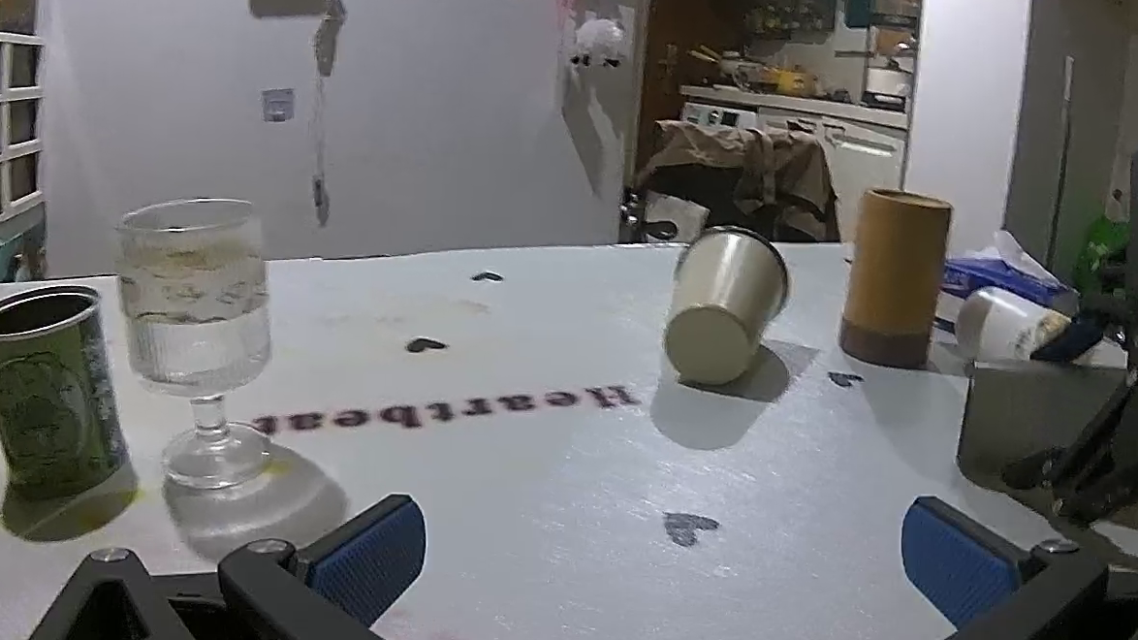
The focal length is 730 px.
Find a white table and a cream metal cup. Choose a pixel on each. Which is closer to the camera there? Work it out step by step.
White table: at (569, 479), depth ≈ 32.8 cm
Cream metal cup: at (726, 317), depth ≈ 41.7 cm
Compare the depths: 32.8 < 41.7
Answer: white table
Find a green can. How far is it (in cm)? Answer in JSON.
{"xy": [52, 392], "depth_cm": 23.3}
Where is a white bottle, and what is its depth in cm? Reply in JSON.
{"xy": [1010, 327], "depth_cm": 45.3}
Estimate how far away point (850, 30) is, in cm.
281.2
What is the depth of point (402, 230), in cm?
121.4
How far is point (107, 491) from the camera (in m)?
0.26
